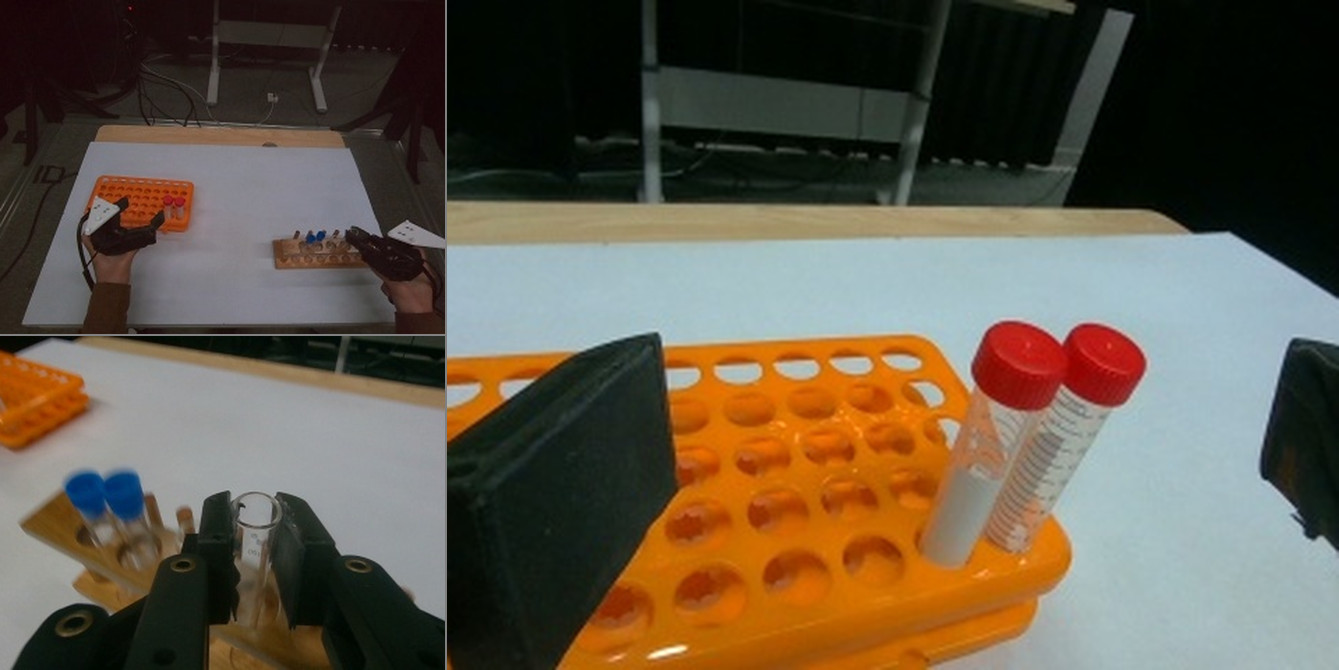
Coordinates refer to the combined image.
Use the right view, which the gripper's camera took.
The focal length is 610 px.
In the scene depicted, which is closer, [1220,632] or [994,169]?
[1220,632]

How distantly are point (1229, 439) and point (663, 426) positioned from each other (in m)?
0.338

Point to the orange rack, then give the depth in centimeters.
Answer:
(779, 489), 18.9 centimeters

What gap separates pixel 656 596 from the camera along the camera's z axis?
15.3 cm

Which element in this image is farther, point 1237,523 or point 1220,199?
point 1220,199

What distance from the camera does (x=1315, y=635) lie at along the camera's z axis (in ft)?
0.784

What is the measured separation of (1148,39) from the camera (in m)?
1.341

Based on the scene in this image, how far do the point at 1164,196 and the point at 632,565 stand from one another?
4.561 ft

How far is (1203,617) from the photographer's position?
0.774 ft

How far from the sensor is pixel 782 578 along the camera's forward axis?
168mm

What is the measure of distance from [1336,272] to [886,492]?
1.082m

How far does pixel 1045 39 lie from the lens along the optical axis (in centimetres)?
230.2

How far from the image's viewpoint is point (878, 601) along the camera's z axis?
16.4cm

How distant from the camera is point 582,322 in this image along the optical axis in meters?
0.307

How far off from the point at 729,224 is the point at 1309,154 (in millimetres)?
1030

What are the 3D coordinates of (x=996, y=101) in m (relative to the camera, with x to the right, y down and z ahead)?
(0.417, -0.923, 2.386)

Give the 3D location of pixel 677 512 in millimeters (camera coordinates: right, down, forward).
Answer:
(-62, 51, 175)
